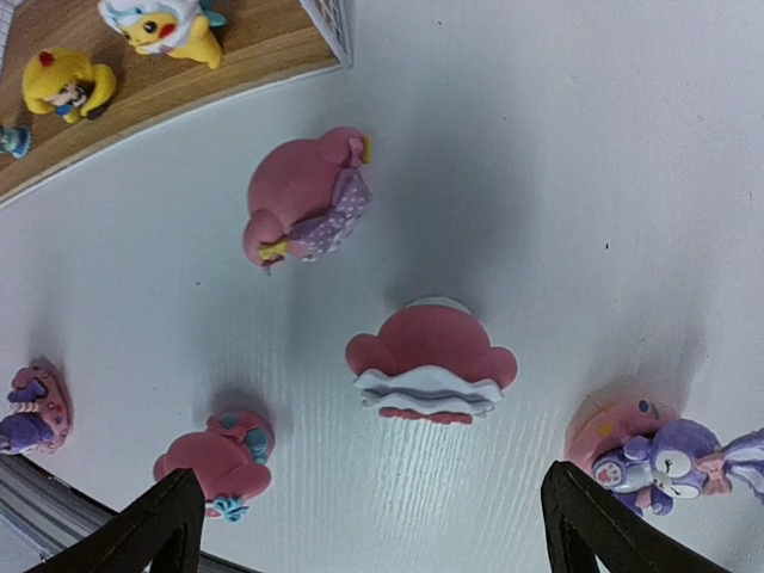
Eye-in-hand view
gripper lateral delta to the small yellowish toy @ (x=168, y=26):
Left 8 cm
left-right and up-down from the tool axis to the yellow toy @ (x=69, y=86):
Left 15 cm; up 11 cm
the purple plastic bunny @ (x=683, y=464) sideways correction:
Right 12 cm
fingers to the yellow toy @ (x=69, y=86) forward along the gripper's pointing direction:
12 cm
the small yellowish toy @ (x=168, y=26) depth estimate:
13 cm
